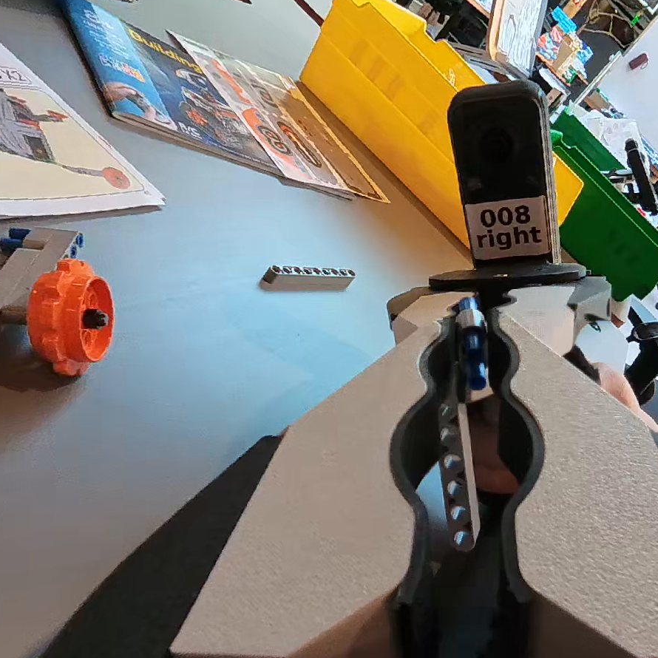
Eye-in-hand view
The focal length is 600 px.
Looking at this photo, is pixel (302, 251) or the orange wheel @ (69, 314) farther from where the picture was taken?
Pixel (302, 251).
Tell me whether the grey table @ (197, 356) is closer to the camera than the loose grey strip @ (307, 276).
Yep.
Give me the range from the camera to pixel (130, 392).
~250 millimetres.
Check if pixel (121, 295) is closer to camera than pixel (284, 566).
Nope.
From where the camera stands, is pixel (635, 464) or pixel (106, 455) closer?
Pixel (635, 464).
